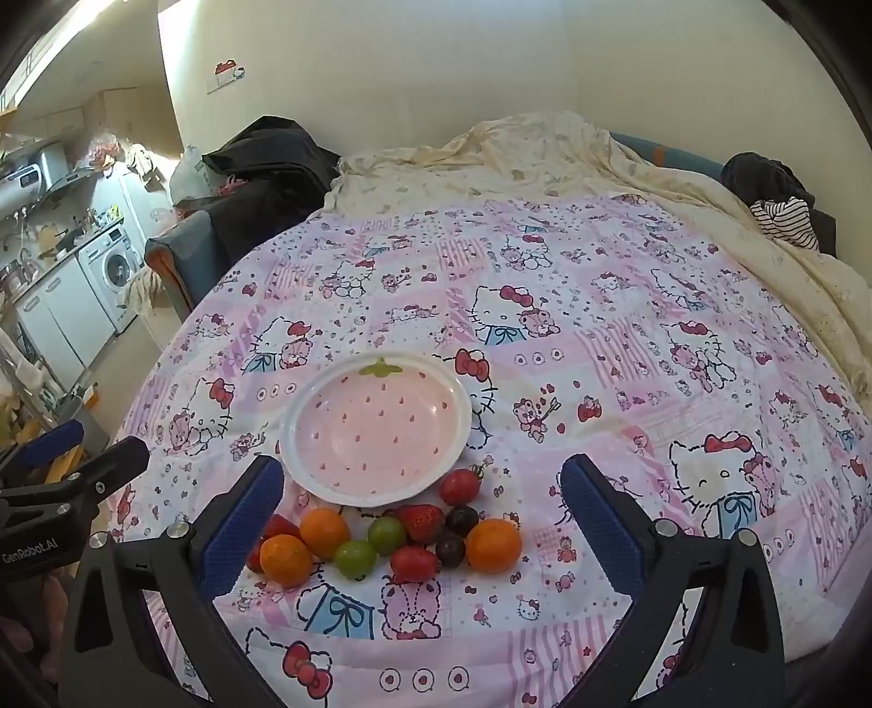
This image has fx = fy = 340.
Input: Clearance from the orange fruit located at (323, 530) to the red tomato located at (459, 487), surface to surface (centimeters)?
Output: 8cm.
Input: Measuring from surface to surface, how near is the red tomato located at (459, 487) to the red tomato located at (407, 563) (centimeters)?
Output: 5cm.
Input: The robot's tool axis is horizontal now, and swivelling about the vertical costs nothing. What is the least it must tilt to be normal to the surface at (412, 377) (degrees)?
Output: 62°.
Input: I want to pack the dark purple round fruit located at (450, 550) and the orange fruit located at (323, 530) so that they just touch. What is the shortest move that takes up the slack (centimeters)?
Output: 7cm.
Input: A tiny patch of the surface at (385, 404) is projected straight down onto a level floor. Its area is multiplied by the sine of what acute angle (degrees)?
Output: 87°.
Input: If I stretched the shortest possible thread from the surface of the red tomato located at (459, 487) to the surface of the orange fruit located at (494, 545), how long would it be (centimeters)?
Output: 3cm.
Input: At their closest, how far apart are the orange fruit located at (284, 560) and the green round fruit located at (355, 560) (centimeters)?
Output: 2cm.
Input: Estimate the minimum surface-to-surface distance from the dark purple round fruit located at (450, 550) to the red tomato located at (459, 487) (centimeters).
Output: 3cm.
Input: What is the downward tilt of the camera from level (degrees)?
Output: 41°.
